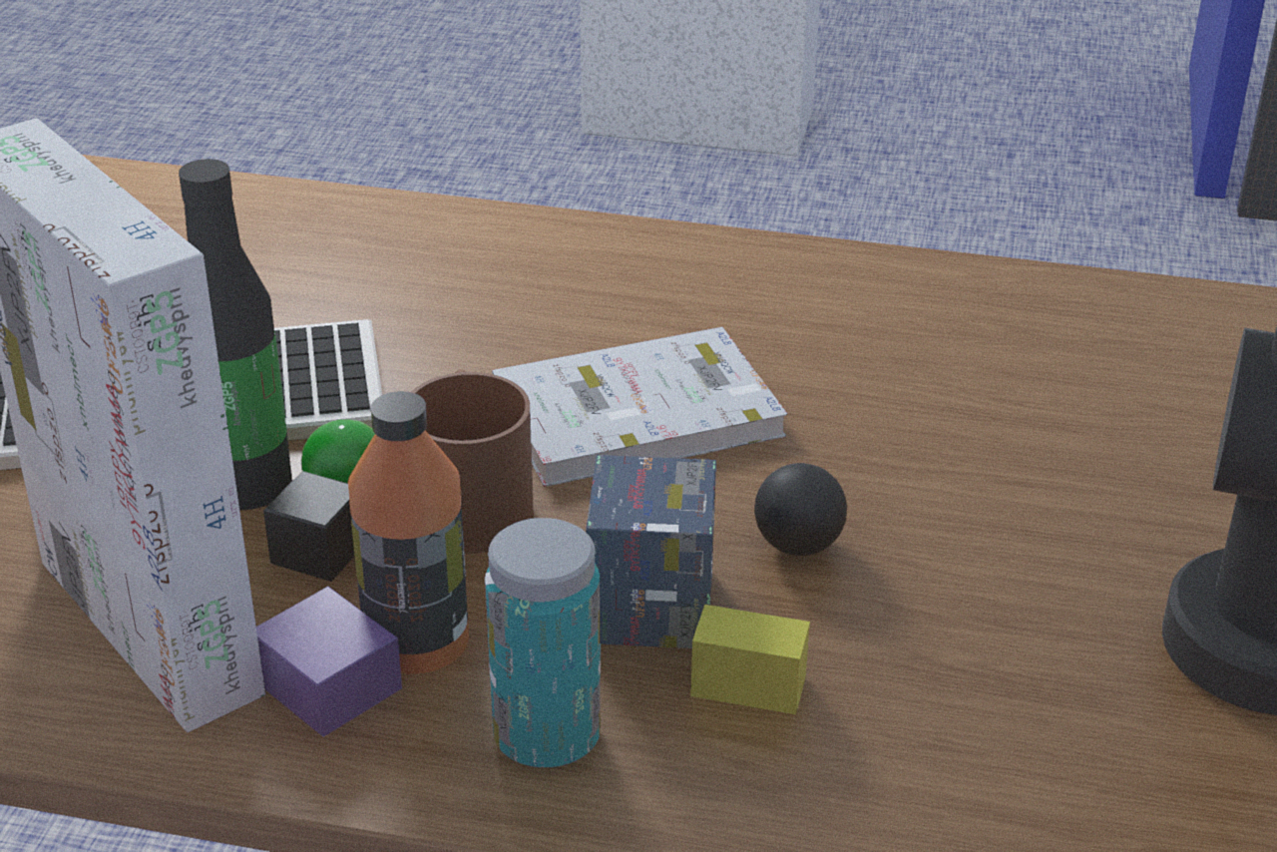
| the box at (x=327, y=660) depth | 3 ft |
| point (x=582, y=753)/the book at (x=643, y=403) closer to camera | point (x=582, y=753) |
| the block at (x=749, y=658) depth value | 4 ft |
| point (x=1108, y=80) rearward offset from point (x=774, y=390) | 8 ft |
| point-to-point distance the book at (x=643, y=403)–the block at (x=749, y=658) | 1 ft |
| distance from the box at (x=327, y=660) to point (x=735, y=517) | 1 ft |
